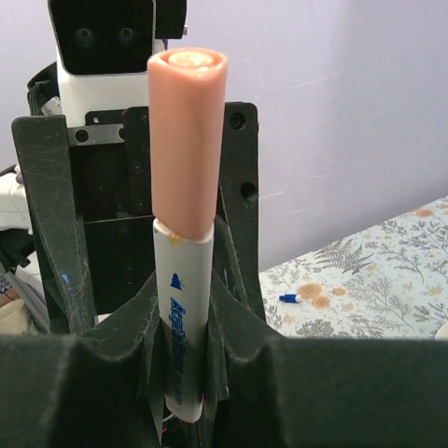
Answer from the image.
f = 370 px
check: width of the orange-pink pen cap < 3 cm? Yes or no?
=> yes
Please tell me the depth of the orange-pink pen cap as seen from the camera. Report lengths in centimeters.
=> 6.0 cm
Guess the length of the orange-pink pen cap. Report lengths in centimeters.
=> 3.7 cm
